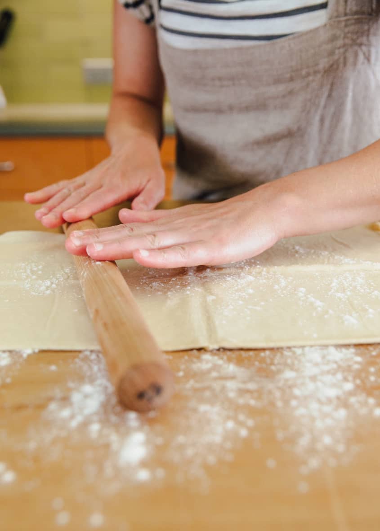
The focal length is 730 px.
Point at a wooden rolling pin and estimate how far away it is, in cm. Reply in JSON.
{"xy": [122, 334], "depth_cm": 62.7}
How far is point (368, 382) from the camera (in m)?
0.652
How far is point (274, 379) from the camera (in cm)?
65.4
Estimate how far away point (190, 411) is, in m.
0.619
